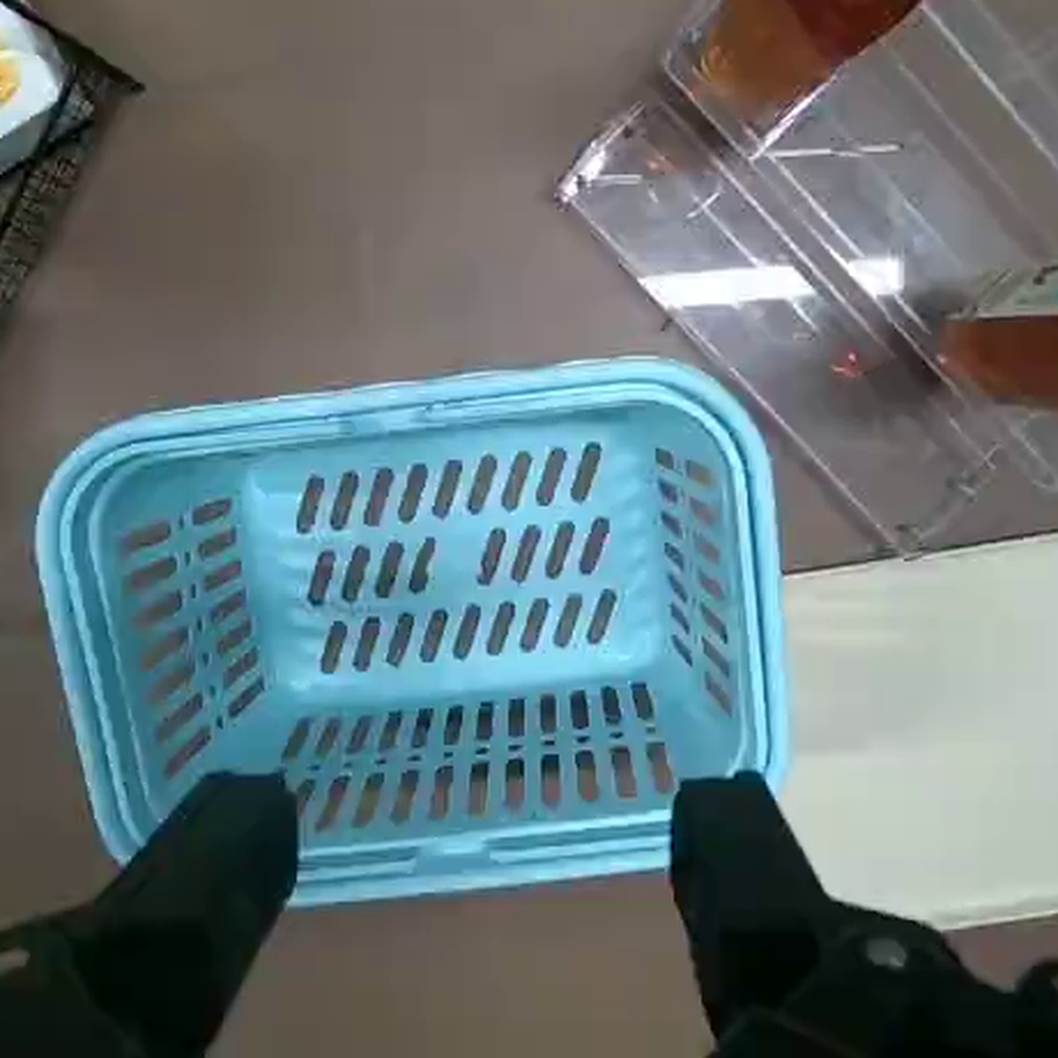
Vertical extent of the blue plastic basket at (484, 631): 18.0 cm
